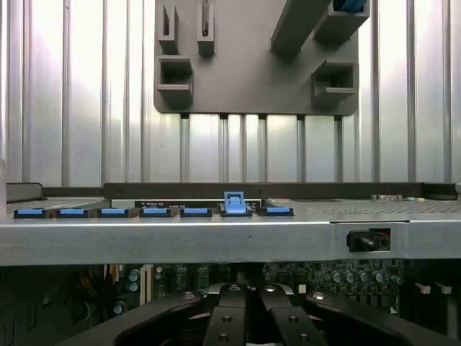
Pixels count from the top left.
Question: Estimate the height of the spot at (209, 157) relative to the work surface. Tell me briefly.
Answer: Relative to the work surface, the height of the spot at (209, 157) is 0mm.

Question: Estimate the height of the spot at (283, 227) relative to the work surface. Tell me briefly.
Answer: Relative to the work surface, the height of the spot at (283, 227) is 168mm.

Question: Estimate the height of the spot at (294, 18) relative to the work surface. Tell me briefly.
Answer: Measured up from the work surface, the spot at (294, 18) is at 67mm.

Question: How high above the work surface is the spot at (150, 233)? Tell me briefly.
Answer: Measured up from the work surface, the spot at (150, 233) is at 169mm.

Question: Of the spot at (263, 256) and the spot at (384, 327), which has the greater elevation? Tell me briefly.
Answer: The one that's higher is the spot at (384, 327).

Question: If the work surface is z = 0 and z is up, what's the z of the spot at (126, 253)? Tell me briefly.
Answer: Relative to the work surface, the height of the spot at (126, 253) is 168mm.

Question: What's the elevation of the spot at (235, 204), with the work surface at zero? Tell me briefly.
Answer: The spot at (235, 204) is 137mm above the work surface.

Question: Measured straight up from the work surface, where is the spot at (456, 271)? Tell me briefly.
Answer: The spot at (456, 271) is 30mm above the work surface.

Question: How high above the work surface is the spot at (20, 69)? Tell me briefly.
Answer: The spot at (20, 69) is 0mm above the work surface.

